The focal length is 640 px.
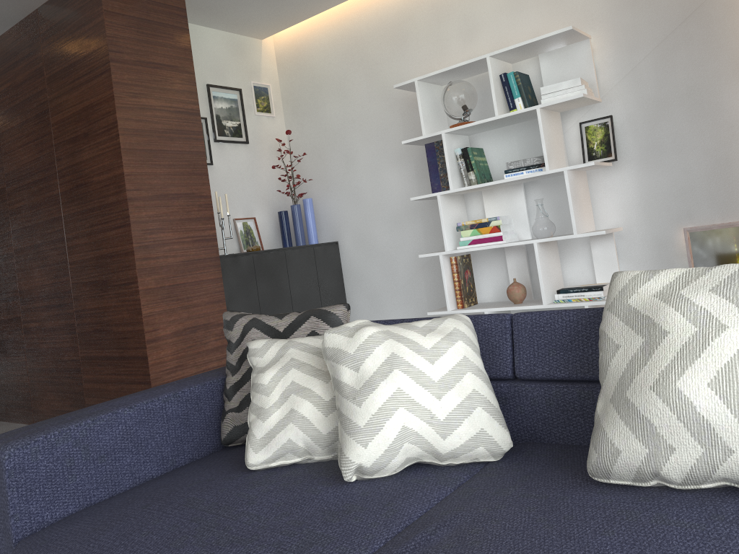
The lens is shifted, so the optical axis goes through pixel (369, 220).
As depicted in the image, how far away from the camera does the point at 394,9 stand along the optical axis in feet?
14.2

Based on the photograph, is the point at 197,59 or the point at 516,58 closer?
the point at 516,58

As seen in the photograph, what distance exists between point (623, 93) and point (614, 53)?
0.22 meters

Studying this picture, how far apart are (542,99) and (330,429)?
2463 millimetres

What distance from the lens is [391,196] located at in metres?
4.43

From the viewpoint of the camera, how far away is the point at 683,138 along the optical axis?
3289mm

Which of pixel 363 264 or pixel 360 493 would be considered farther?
pixel 363 264

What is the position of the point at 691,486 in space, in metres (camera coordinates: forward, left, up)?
(1.10, -0.55, -0.46)

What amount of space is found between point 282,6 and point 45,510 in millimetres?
3587

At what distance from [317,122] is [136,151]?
1654 mm

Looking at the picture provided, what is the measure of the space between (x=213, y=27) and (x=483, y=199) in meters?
2.29

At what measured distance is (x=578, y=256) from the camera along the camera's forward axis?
366 centimetres

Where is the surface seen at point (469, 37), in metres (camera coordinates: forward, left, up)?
(4.00, -0.63, 1.15)

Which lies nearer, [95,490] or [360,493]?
[360,493]

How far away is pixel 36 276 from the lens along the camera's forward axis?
4034 millimetres

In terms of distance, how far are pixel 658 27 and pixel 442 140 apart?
1288 millimetres

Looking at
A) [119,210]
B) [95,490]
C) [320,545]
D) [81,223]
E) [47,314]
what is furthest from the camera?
[47,314]

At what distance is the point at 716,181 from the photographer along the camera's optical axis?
3209 millimetres

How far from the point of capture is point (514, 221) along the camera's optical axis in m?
3.85

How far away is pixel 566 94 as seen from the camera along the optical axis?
339 cm

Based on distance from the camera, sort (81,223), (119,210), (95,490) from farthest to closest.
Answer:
(81,223) → (119,210) → (95,490)

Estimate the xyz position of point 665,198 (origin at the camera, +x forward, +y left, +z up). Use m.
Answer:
(3.36, -1.56, 0.12)

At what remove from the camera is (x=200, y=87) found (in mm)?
4412
